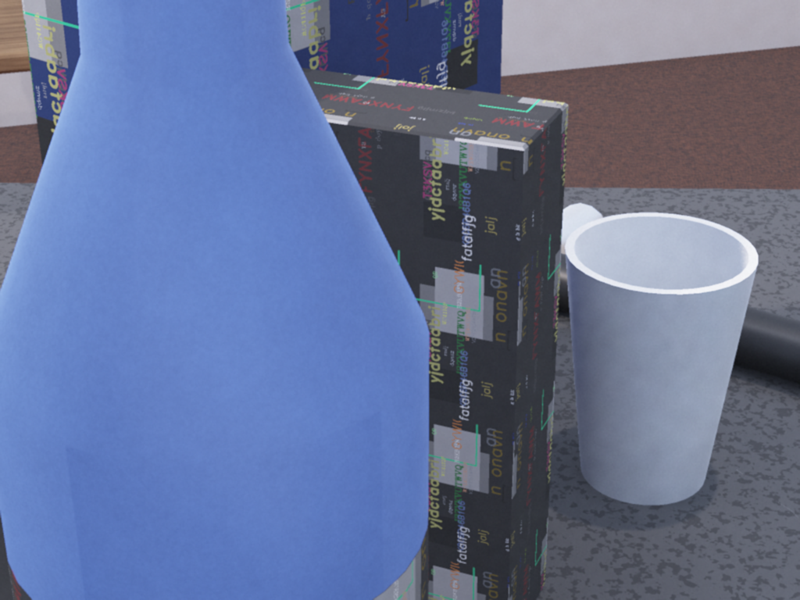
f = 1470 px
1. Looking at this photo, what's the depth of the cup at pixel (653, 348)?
Approximately 491mm.
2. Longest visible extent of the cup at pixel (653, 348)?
Approximately 104mm.
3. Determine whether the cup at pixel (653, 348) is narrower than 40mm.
No.
